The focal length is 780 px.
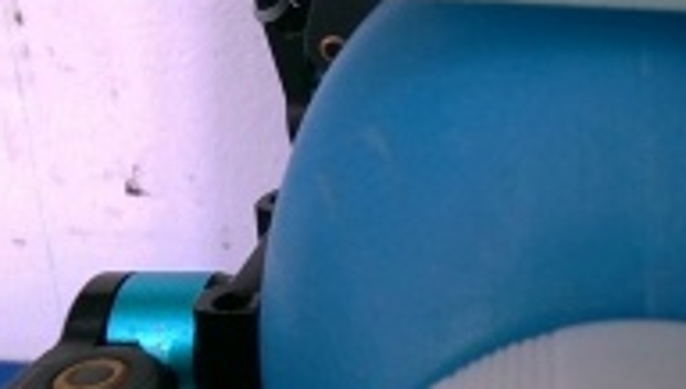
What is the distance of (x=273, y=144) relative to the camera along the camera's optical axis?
1.040 feet

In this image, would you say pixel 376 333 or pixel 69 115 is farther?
pixel 69 115

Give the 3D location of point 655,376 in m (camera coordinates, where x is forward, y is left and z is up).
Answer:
(0.062, -0.026, -0.015)

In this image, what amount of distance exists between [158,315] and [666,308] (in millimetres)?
63

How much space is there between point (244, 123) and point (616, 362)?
0.262 m

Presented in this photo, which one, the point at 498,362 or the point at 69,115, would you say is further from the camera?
the point at 69,115

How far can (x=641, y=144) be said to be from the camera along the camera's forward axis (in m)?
0.071

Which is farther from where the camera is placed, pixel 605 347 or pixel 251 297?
pixel 251 297

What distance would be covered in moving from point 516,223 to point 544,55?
0.055 feet

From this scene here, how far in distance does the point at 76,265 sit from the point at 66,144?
5.3 centimetres

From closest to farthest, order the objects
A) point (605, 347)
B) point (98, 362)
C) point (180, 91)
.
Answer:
1. point (605, 347)
2. point (98, 362)
3. point (180, 91)

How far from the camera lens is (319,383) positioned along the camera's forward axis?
84mm

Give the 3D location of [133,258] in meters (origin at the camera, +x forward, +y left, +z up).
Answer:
(0.345, 0.086, -0.027)

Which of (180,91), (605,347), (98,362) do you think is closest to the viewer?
(605,347)

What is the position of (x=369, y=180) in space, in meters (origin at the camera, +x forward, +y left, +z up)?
(0.081, -0.003, 0.001)

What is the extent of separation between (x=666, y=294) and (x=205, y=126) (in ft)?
0.871

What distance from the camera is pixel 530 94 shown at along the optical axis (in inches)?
2.92

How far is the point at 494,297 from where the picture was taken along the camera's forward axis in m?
0.074

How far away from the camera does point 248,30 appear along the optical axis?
0.304m

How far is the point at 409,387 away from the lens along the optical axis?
7.7cm

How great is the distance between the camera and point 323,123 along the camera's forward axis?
0.088 meters

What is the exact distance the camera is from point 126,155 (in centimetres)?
33.0
